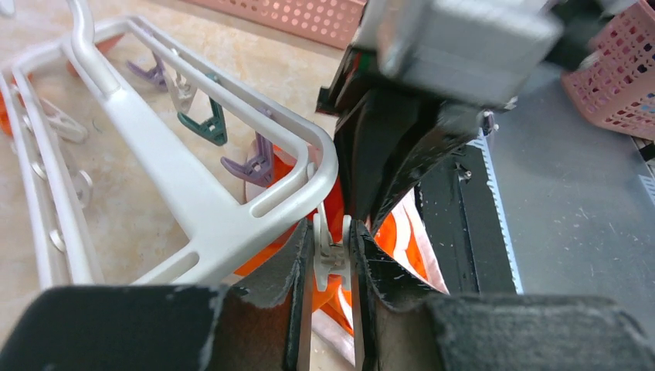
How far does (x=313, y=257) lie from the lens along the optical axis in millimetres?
151

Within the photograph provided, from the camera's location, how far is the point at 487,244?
0.412 meters

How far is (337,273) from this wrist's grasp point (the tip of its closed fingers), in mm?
22

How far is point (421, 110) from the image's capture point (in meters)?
0.147

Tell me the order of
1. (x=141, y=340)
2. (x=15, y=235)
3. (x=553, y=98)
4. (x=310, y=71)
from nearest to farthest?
(x=141, y=340) < (x=15, y=235) < (x=310, y=71) < (x=553, y=98)

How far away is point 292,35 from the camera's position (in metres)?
0.504

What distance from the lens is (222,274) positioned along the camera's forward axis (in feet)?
0.422

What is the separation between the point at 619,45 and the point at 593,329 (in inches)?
30.46

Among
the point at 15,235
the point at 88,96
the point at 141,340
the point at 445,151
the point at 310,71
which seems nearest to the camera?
the point at 141,340

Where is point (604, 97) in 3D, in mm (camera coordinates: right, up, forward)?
(496, 161, 602)

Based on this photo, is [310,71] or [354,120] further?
[310,71]

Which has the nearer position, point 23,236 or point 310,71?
point 23,236

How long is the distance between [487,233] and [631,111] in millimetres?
428

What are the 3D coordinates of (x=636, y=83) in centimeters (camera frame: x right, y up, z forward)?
(50.9, 17.2, 55.4)

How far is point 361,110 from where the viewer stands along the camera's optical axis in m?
0.157

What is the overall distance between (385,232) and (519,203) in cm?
23.7

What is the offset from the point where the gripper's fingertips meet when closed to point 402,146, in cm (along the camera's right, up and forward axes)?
(3.4, 3.9, 1.7)

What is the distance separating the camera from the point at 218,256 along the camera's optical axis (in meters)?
0.128

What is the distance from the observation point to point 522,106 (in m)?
0.605

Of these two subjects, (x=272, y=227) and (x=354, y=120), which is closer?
(x=272, y=227)

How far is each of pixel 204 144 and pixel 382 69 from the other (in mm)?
305

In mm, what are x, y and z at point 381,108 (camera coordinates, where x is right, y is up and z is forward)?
(20, 33, 142)

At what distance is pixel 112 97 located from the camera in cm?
19.8

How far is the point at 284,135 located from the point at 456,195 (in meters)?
0.330

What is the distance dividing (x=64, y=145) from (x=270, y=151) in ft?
0.727

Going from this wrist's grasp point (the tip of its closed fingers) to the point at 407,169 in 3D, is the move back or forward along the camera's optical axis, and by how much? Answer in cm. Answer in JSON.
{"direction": "forward", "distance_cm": 2.6}

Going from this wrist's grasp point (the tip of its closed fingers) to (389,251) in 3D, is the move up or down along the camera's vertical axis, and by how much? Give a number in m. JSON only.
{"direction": "down", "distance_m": 0.052}
